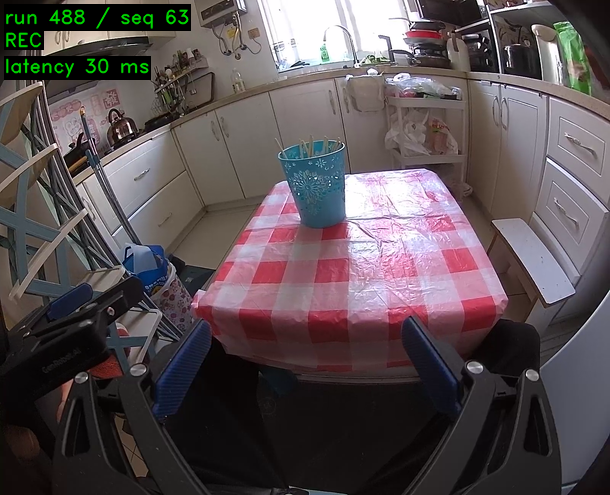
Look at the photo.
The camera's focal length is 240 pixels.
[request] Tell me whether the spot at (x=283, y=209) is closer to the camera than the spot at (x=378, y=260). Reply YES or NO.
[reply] NO
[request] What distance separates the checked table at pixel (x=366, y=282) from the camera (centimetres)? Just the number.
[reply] 35.1
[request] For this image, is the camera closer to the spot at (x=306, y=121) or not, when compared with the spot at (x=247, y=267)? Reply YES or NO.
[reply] NO
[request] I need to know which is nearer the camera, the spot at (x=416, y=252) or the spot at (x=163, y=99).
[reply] spot at (x=416, y=252)
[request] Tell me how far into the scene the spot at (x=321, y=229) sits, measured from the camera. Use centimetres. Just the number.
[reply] 48.9
